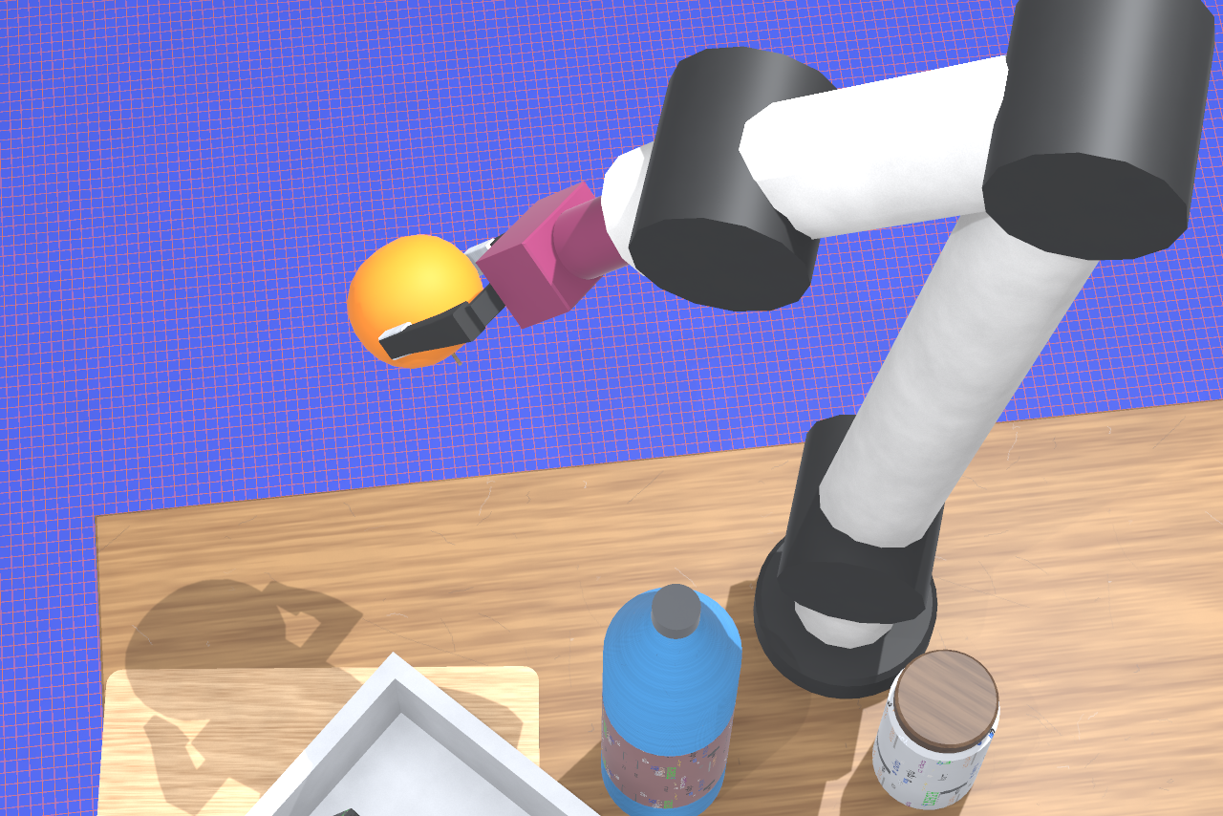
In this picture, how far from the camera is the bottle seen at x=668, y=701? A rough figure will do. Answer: around 1.7 meters
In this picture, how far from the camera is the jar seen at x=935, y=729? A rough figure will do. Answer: around 1.8 meters
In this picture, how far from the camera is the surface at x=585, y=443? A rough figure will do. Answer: around 2.8 meters
